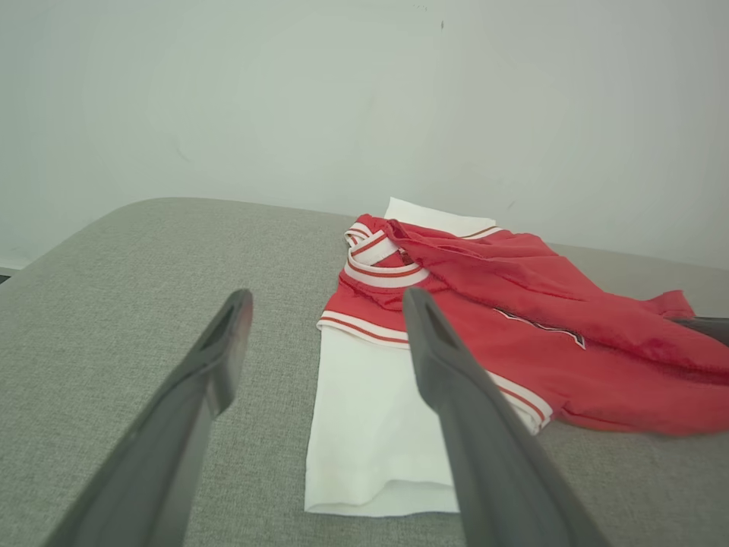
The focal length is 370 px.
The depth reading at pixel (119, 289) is 28.6 centimetres.
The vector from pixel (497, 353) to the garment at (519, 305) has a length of 5.8 centimetres.
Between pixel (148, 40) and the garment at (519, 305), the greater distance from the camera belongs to pixel (148, 40).
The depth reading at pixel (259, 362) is 24.2 centimetres.
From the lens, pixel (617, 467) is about 22.3 centimetres away.
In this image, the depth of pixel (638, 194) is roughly 66.5 centimetres.
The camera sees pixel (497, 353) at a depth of 26.6 centimetres.
